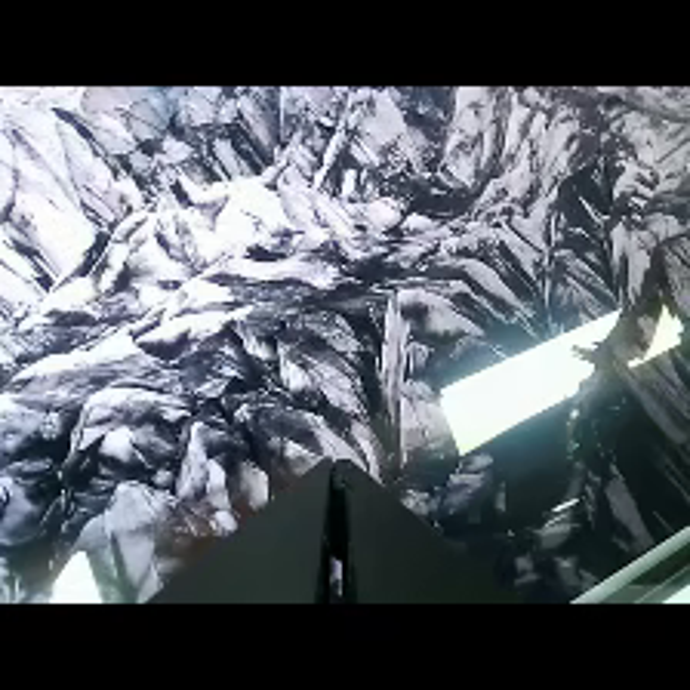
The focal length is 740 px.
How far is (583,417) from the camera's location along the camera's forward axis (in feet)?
2.056

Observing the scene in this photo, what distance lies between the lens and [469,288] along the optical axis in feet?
2.005

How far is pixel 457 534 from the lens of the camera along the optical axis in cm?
56.5

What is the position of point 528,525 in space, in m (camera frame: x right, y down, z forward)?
(0.163, 0.134, 0.588)

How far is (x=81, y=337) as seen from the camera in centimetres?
49.3

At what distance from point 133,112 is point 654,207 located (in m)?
0.481

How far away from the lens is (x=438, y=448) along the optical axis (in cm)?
57.4

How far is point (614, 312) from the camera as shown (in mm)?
661

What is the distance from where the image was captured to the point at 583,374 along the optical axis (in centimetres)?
63.5

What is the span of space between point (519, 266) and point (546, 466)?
170mm

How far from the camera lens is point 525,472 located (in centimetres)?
59.6

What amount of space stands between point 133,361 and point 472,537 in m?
0.287

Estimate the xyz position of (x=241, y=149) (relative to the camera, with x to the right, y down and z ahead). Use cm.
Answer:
(-6.1, -15.6, 55.5)

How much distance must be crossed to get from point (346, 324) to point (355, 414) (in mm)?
69

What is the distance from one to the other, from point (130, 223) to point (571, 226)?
0.385 metres

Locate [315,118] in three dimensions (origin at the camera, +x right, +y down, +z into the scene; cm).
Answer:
(-0.6, -18.8, 58.3)

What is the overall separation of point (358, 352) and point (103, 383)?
189 mm

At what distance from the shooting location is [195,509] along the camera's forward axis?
499 mm
